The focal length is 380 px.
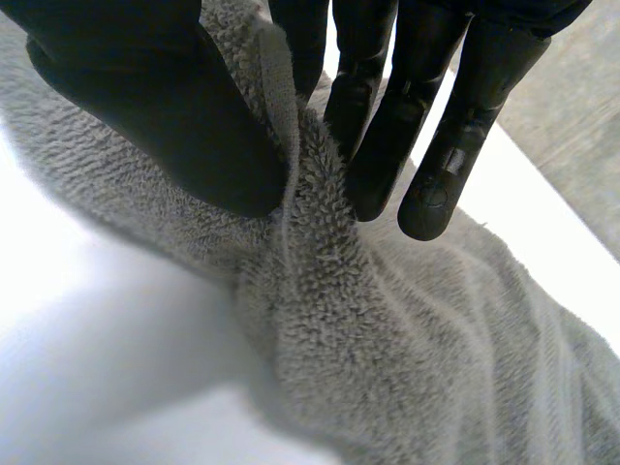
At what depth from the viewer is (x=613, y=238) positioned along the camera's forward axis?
1.759 ft

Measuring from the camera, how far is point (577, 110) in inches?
21.81

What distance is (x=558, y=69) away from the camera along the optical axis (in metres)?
0.567

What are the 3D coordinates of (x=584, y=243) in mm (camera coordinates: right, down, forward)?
(371, 19, 504)

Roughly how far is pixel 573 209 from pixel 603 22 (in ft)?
0.854

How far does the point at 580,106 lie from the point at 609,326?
33.6cm

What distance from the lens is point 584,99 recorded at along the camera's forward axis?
21.53 inches

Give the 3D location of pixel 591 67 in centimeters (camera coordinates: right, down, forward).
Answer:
(40.5, -23.1, 53.8)

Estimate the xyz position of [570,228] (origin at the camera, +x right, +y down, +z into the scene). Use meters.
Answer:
(0.356, -0.002, 0.511)

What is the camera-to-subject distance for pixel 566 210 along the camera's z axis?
1.802ft

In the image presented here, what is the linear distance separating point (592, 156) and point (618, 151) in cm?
3.0

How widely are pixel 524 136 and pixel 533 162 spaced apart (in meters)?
0.045

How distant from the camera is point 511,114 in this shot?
621mm

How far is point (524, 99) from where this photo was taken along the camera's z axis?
60.5 cm

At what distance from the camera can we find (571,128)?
56.2 centimetres

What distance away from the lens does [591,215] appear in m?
0.553
